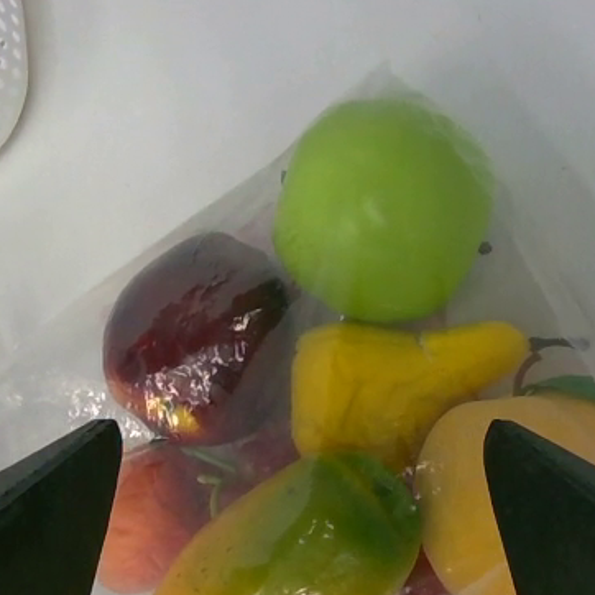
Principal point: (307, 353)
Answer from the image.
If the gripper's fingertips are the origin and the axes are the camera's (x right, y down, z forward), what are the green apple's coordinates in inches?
(1.0, -2.6, 2.0)
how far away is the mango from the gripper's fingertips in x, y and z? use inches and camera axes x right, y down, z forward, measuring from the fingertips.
(-0.3, 1.9, 1.3)
